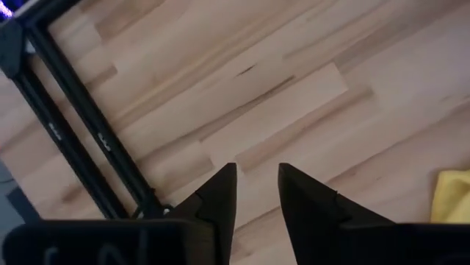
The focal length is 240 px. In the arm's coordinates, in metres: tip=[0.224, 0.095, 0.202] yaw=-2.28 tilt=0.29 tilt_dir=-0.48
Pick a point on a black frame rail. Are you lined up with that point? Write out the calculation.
Black frame rail: pixel (23, 29)
Where the gripper would land: (255, 137)
Gap right in the picture ≈ -0.311 m
Gap up in the picture ≈ 0.146 m
Picture right, in the arm's axes = (cos(yaw), sin(yaw)) = (cos(-2.28), sin(-2.28)) = (-0.651, -0.759)
Picture up, in the arm's axes = (-sin(yaw), cos(yaw)) = (0.759, -0.651)
Move = gap right × picture right + gap up × picture up = -0.311 × (-0.651, -0.759) + 0.146 × (0.759, -0.651) = (0.313, 0.141) m
New position = tip + move = (0.224, 0.095) + (0.313, 0.141) = (0.537, 0.236) m
Distance to move = √(0.313² + 0.141²) = 0.343 m
Lined up (within 0.02 m)? 0.343 ≥ 0.02, so no
